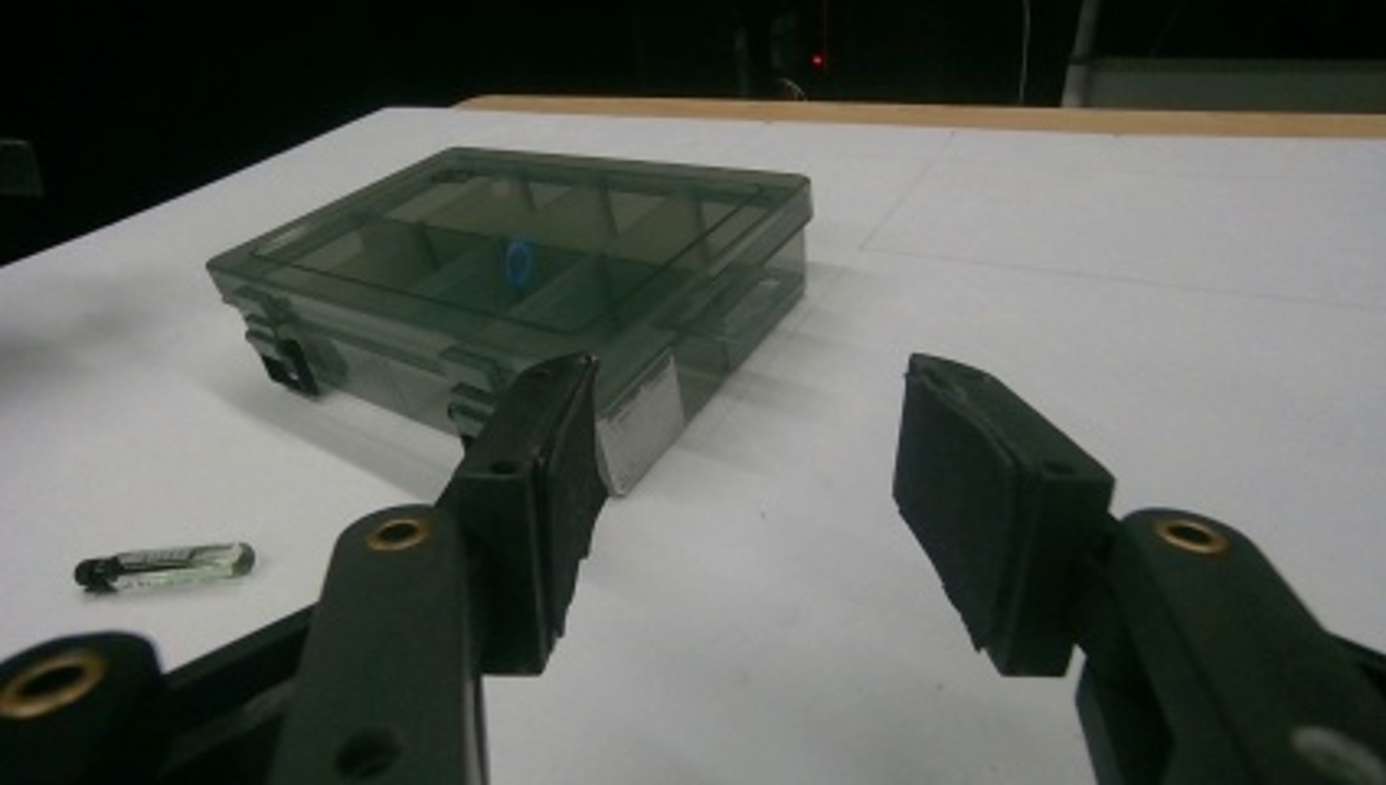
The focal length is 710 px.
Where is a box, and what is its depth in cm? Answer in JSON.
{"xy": [527, 269], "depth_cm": 26.7}
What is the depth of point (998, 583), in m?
0.08
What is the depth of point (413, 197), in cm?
31.6
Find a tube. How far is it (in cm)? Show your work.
Location: (168, 567)
Opposite edges: (76, 576), (251, 558)
Apparent size = √((251 − 76)² + (576 − 558)²) = 176 px
Real size ≈ 5.2 cm
Depth = focal length × real size ÷ apparent size = 710 × 5.2 ÷ 176 = 21.0 cm
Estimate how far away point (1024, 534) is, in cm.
7.5
